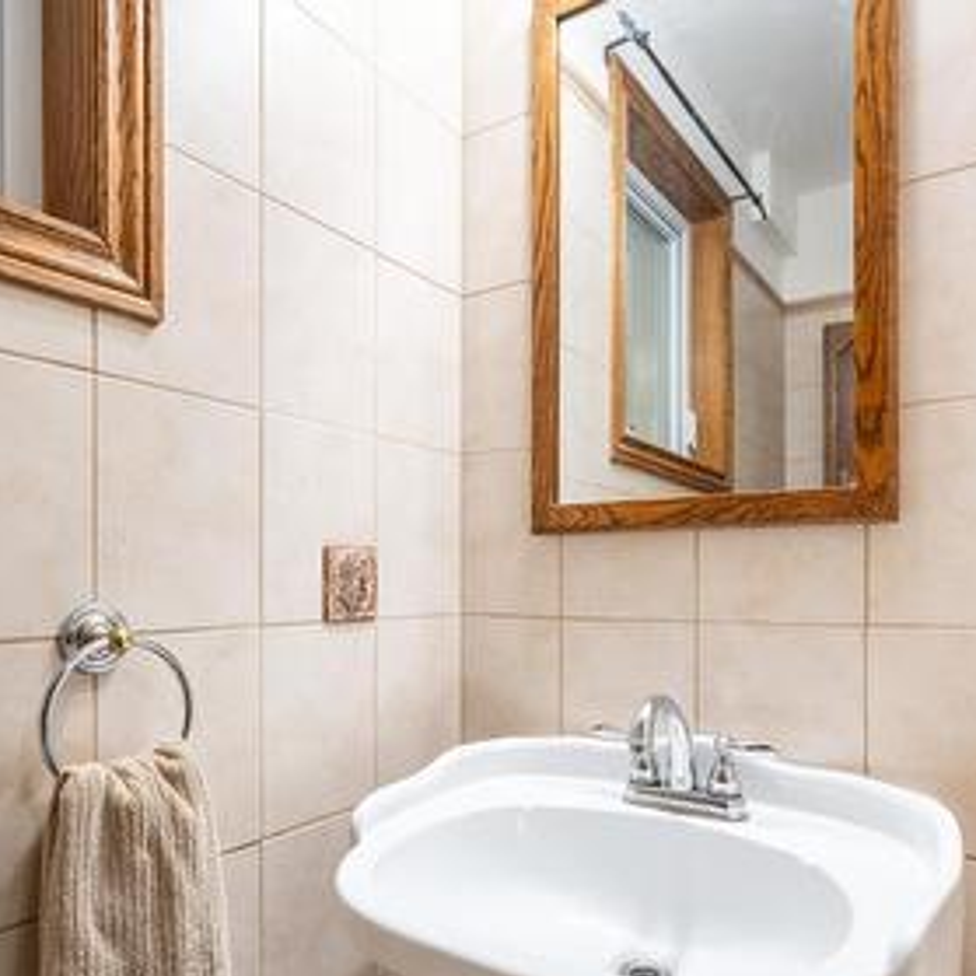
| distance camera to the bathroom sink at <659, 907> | 97.4 centimeters. |
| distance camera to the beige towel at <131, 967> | 78.0 centimeters. |
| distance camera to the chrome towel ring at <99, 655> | 81.7 centimeters. |
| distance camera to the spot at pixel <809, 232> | 101.9 centimeters. |
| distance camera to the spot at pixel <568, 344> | 119.0 centimeters. |
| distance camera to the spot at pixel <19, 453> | 77.1 centimeters. |
